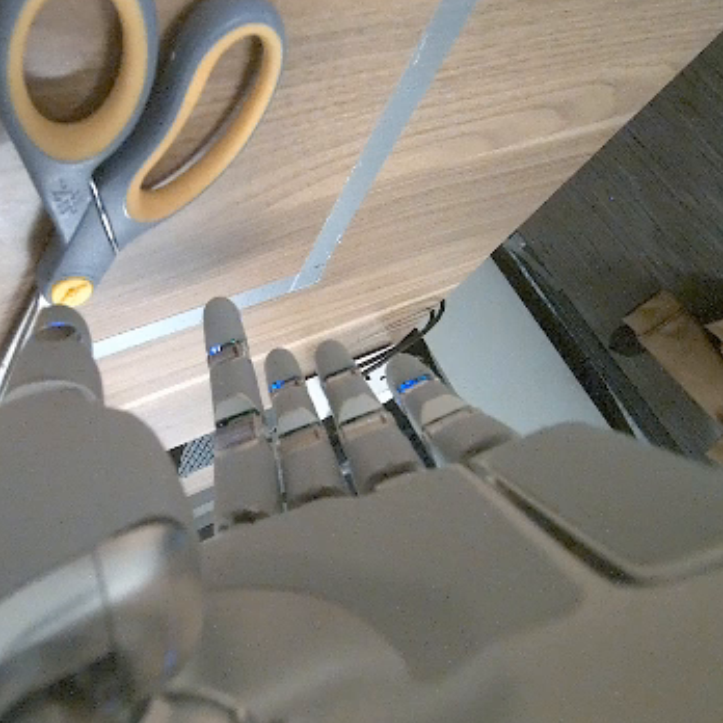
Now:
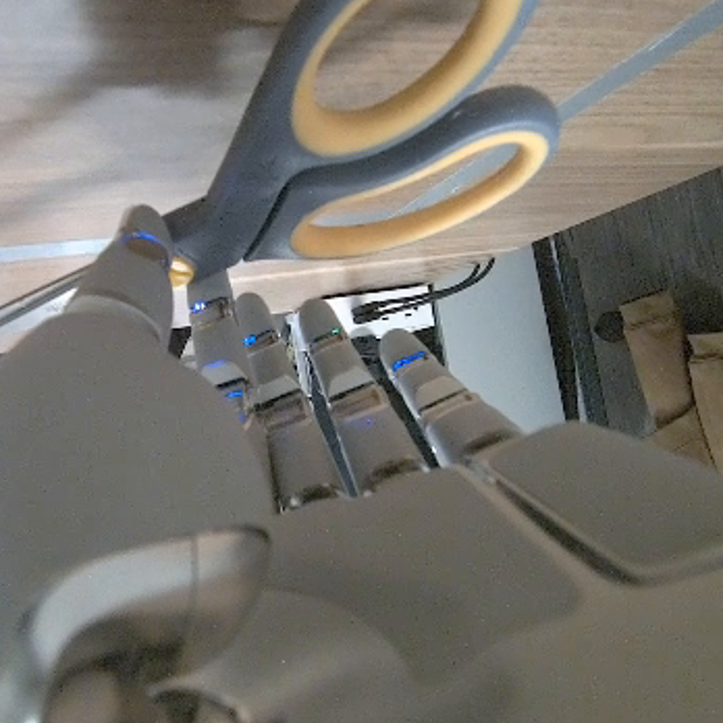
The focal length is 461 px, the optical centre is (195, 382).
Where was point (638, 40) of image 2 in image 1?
[397, 58]
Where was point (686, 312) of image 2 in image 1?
[692, 304]
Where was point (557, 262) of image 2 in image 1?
[546, 298]
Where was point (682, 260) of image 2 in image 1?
[663, 260]
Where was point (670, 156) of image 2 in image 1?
[533, 155]
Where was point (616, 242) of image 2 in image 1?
[591, 263]
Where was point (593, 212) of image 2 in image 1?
[505, 228]
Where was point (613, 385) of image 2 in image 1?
[658, 397]
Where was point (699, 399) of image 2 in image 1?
out of view
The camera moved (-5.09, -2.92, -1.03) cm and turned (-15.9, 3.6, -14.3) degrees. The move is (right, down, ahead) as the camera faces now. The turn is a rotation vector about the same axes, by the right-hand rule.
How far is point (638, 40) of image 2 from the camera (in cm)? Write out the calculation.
Match in image 1: (397, 58)
Lens distortion: small, but non-square pixels can throw off triangulation
Depth ~ 15.3 cm
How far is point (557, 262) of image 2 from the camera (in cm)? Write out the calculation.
Match in image 1: (546, 298)
Lens distortion: small, but non-square pixels can throw off triangulation
Depth ~ 153.3 cm
